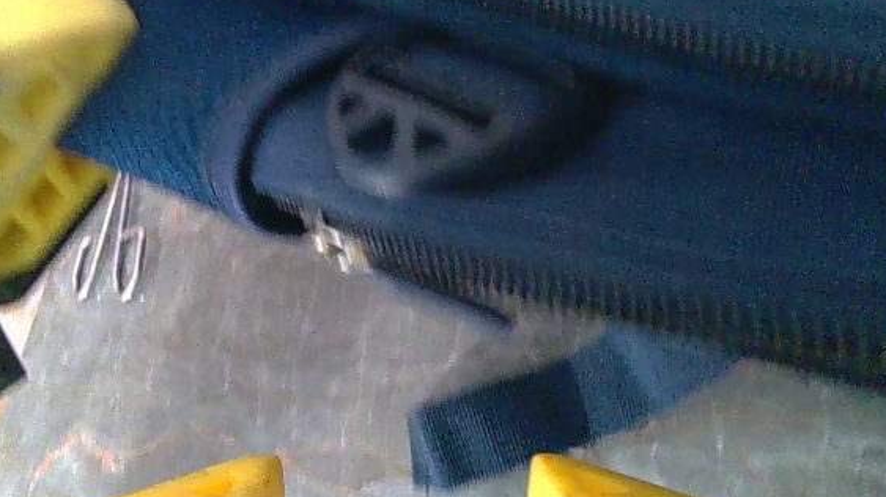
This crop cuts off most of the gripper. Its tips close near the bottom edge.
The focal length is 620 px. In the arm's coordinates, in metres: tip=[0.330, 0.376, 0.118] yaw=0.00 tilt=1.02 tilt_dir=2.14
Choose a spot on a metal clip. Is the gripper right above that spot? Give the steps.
Metal clip: at (129, 294)
Where the gripper would land: (652, 480)
Offset right in the image ≈ -0.307 m
Offset up in the image ≈ 0.107 m
Image right, in the arm's axes = (cos(yaw), sin(yaw)) = (cos(0.00), sin(0.00)) = (1.000, 0.000)
Image up, in the arm's axes = (-sin(yaw), cos(yaw)) = (0.000, 1.000)
Move = offset right × image right + offset up × image up = -0.307 × (1.000, 0.000) + 0.107 × (0.000, 1.000) = (-0.307, 0.107) m
New position = tip + move = (0.330, 0.376) + (-0.307, 0.107) = (0.023, 0.483) m
Distance to move = √((-0.307)² + 0.107²) = 0.325 m
Lined up (within 0.02 m)? 0.325 ≥ 0.02, so no
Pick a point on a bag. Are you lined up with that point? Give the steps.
Bag: at (605, 117)
Where the gripper would land: (652, 480)
Offset right in the image ≈ 0.034 m, ignoring height (the point only appears left of the landing spot because of the viewpoint)
Offset up in the image ≈ 0.055 m
Image right, in the arm's axes = (cos(yaw), sin(yaw)) = (cos(0.00), sin(0.00)) = (1.000, 0.000)
Image up, in the arm's axes = (-sin(yaw), cos(yaw)) = (0.000, 1.000)
Move = offset right × image right + offset up × image up = 0.034 × (1.000, 0.000) + 0.055 × (0.000, 1.000) = (0.034, 0.055) m
New position = tip + move = (0.330, 0.376) + (0.034, 0.055) = (0.364, 0.431) m
Distance to move = √(0.034² + 0.055²) = 0.065 m
Lined up (within 0.02 m)? 0.065 ≥ 0.02, so no
